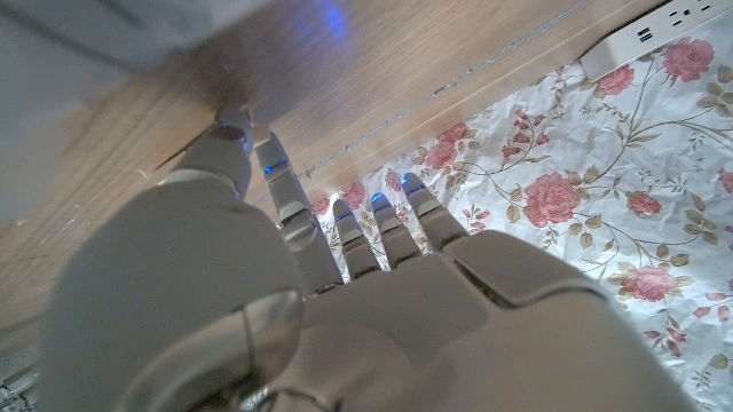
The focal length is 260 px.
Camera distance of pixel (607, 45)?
37.2cm
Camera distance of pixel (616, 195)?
41.1cm
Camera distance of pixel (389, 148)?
41.1cm
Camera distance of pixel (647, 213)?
39.9cm
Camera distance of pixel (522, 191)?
45.3cm
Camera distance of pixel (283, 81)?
13.1cm
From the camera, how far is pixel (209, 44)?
9.2cm
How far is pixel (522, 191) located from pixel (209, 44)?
49.7cm
